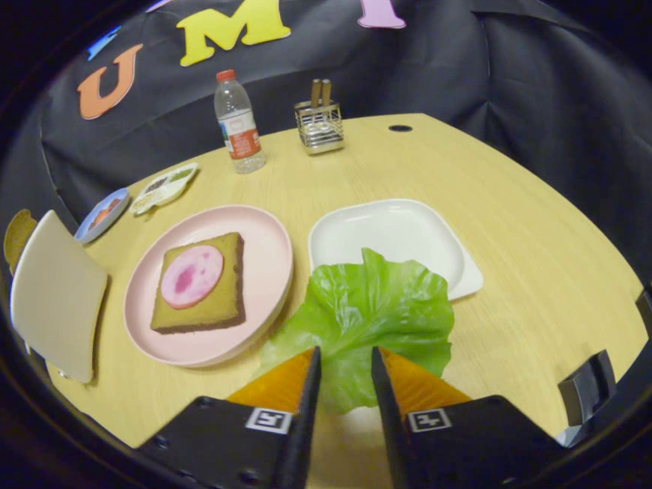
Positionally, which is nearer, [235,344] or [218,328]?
[235,344]

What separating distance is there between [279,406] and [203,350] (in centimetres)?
13.3

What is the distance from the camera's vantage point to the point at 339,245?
23.9 centimetres

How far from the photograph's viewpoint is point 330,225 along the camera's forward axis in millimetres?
261

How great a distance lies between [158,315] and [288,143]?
493 mm

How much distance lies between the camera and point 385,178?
0.338 meters

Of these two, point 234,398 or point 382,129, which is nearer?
point 234,398

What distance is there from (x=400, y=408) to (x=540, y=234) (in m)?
0.282

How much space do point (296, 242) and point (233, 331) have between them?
0.124 m

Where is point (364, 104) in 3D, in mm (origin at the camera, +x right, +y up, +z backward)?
(112, 543, -676)

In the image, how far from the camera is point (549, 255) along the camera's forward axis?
0.591ft

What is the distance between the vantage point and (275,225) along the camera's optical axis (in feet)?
0.800

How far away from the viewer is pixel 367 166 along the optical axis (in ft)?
1.220

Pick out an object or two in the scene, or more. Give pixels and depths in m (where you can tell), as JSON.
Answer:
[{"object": "water bottle", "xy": [238, 124]}, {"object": "pink plate", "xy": [266, 270], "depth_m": 0.227}, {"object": "green leafy lettuce", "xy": [367, 308]}, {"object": "wire utensil holder", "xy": [319, 124]}, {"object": "cream toaster", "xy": [56, 296]}, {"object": "white tray", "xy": [393, 233], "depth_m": 0.241}]

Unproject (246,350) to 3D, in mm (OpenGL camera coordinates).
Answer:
(-69, -100, -175)

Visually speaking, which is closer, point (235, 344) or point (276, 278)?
point (235, 344)

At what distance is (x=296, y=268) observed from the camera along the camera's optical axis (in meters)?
0.230

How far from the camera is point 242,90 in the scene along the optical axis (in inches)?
12.30
